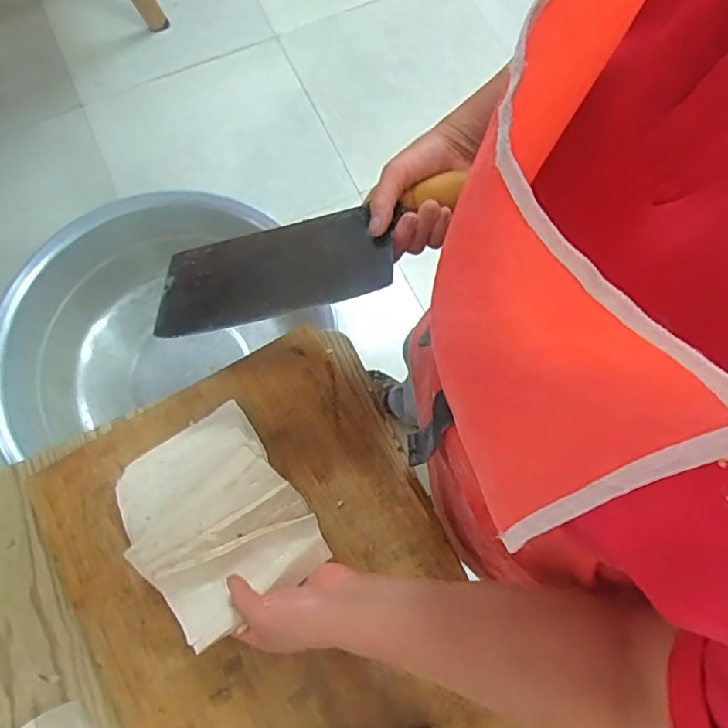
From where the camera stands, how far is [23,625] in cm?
54.6

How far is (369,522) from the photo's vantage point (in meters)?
0.543

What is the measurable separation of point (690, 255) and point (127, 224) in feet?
2.858

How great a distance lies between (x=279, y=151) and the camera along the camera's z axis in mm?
1557

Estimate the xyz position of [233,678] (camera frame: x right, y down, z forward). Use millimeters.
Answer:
(-116, 280, 505)

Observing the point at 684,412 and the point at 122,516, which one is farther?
the point at 122,516

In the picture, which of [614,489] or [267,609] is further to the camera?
[267,609]

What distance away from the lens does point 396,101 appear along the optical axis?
1.631m

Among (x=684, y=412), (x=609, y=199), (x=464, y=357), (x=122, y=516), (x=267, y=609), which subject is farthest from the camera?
(x=122, y=516)

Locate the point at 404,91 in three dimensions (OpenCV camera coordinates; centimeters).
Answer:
(11.8, -79.0, 164.5)

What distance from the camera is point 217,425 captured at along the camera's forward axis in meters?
0.549

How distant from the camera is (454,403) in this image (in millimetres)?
253

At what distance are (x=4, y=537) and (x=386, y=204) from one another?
1.629 feet

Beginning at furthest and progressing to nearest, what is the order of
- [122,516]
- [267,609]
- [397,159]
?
[122,516]
[397,159]
[267,609]

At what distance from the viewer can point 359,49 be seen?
63.86 inches

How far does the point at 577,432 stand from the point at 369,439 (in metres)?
0.382

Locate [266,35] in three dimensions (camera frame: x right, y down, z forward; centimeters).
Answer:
(-28.2, -94.8, 163.5)

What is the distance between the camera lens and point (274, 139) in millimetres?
1566

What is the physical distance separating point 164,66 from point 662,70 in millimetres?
1773

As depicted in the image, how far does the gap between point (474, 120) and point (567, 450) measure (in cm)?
34.9

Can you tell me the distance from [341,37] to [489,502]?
5.615 ft

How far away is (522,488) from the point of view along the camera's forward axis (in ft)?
0.731

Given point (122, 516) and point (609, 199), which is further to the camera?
point (122, 516)
